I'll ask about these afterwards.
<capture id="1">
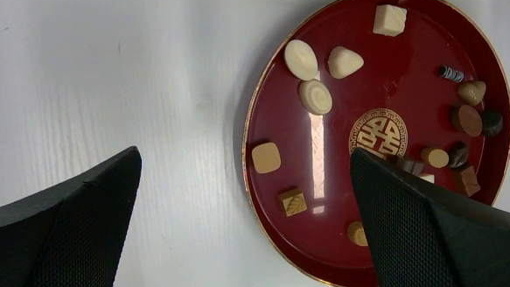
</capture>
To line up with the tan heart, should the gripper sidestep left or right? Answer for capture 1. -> right
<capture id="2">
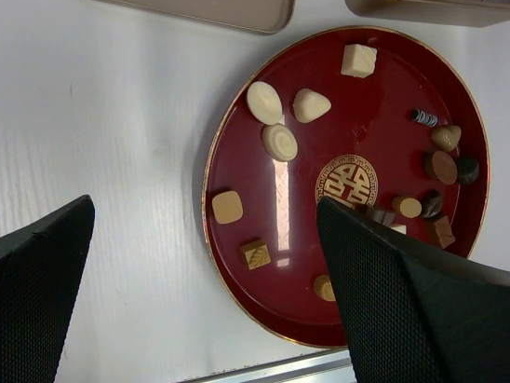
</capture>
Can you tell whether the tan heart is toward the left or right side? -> right
